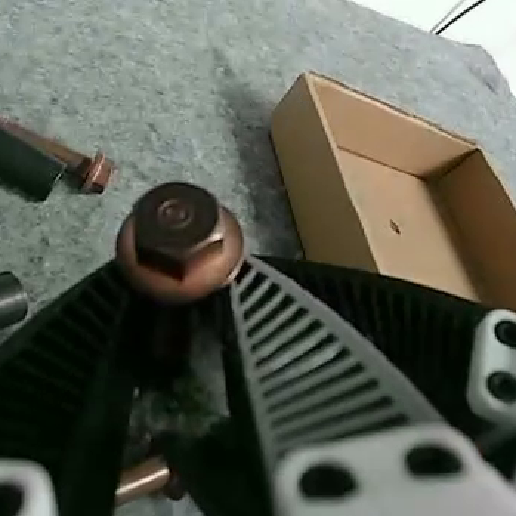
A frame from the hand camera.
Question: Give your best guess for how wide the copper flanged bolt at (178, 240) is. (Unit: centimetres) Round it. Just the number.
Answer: 2

